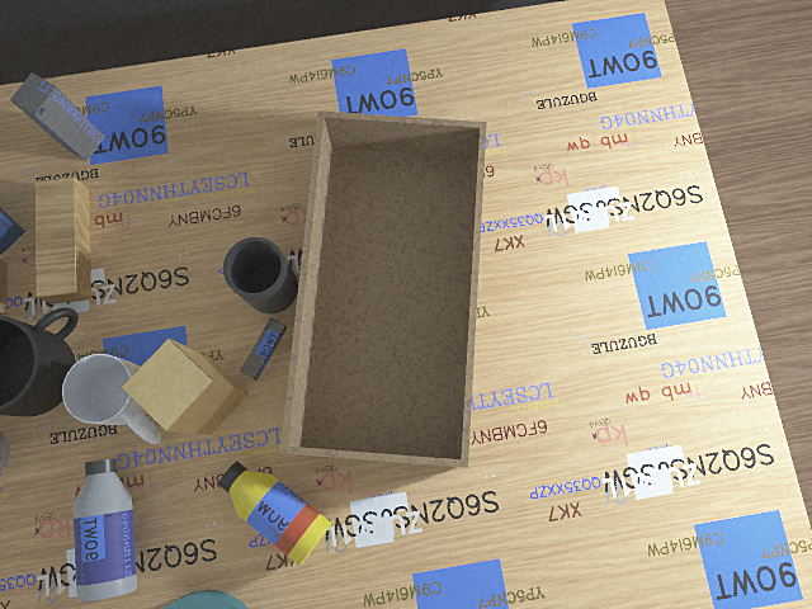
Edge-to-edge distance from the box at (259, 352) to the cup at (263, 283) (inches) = 0.3
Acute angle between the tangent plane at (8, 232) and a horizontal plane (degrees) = 90
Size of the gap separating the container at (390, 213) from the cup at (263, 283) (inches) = 0.6
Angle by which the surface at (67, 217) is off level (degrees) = 1
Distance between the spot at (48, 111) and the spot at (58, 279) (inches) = 7.0
